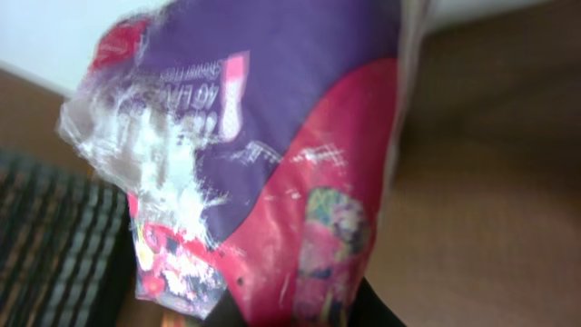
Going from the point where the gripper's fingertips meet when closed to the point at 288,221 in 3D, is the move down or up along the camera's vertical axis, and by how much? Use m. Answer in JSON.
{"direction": "up", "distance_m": 0.023}

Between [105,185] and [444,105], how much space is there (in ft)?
1.615

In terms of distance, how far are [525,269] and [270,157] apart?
0.199 meters

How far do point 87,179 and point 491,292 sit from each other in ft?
1.728

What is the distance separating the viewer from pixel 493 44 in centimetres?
23.7

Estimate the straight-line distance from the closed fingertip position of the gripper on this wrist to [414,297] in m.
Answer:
0.162

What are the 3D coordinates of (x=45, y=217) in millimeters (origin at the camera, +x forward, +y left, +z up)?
(399, 331, -76)

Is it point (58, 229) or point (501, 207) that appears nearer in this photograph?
point (501, 207)

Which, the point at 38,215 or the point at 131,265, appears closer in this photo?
the point at 38,215

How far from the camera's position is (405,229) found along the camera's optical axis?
0.233 m

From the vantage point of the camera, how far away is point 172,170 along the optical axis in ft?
0.300

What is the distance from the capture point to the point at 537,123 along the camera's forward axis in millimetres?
201

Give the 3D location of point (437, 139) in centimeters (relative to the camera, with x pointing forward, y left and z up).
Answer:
(24.0, -12.2, 1.9)

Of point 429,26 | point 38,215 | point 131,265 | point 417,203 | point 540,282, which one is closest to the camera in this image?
point 540,282

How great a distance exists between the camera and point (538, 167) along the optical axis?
0.192 meters

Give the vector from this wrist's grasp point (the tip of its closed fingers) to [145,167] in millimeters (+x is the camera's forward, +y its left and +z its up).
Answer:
(5, 48, 33)

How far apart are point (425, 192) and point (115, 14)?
1.471 feet

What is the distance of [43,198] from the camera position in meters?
0.401

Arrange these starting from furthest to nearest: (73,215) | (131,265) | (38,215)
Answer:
(131,265), (73,215), (38,215)

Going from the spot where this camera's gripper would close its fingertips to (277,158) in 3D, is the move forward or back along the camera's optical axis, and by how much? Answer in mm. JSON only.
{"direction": "back", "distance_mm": 28}

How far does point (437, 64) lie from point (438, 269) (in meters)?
0.175

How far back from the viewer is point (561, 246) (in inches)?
6.81

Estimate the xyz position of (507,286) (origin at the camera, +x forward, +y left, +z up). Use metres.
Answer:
(0.182, -0.137, -0.077)

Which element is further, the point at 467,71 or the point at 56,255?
the point at 56,255

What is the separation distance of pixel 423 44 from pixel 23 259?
0.541 metres

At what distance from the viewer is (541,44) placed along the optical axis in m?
0.216

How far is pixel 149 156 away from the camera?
9.8 centimetres
